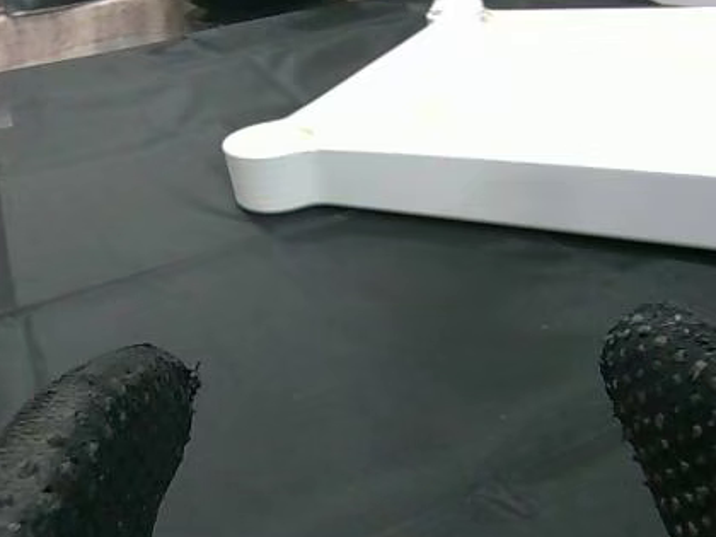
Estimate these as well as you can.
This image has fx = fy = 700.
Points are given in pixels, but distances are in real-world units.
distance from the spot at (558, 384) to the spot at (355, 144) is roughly 169 millimeters
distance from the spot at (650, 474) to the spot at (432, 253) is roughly 218 millimeters
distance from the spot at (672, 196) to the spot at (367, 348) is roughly 142 millimeters
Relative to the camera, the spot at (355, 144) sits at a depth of 341 millimeters.
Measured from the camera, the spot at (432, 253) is 302 millimeters away.
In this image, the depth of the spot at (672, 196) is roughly 280 millimeters.
